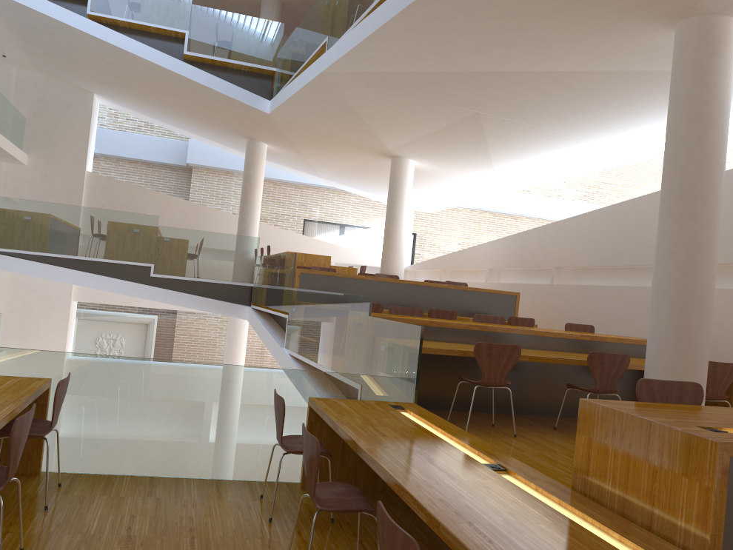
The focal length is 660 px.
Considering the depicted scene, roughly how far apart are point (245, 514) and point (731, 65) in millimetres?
4615

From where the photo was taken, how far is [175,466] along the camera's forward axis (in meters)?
4.32

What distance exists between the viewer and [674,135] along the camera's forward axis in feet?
16.2

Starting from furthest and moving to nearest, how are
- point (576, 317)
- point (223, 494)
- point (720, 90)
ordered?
point (576, 317) → point (720, 90) → point (223, 494)

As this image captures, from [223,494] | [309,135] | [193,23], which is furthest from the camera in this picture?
[309,135]

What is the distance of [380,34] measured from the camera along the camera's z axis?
6.22 meters

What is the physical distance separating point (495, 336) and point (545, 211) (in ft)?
16.5

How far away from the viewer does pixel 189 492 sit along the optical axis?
4.06 m

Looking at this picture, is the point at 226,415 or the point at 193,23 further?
the point at 193,23

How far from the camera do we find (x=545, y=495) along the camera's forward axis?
2.70 meters

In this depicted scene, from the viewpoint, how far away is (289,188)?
1565 centimetres

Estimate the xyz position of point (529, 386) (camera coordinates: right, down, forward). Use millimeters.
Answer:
(1499, 1031, 6061)

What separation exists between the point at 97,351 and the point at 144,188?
3752 millimetres

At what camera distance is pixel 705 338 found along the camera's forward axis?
15.7 feet

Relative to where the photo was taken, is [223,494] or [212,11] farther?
[212,11]

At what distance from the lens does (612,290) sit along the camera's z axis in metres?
8.46

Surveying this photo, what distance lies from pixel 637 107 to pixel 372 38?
3.07 meters

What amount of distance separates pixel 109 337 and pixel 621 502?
45.2ft

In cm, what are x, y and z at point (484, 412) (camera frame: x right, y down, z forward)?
(107, 124, 593)

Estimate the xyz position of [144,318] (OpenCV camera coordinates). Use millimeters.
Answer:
(-4992, 983, 14749)

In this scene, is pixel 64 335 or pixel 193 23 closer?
pixel 193 23

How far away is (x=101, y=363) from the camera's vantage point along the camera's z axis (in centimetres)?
423

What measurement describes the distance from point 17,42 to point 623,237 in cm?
1109
